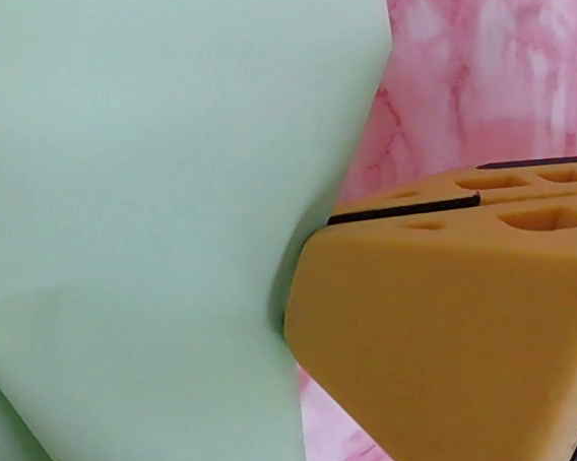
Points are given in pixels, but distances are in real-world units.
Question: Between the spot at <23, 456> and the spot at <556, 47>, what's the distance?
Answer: Approximately 21.5 cm

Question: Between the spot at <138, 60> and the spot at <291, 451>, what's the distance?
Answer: Approximately 5.7 cm

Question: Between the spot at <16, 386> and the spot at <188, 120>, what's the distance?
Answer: Approximately 3.5 cm

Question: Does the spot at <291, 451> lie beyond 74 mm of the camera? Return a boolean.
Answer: True

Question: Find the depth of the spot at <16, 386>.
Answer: Approximately 6.8 cm

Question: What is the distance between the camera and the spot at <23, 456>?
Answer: Approximately 7.1 cm

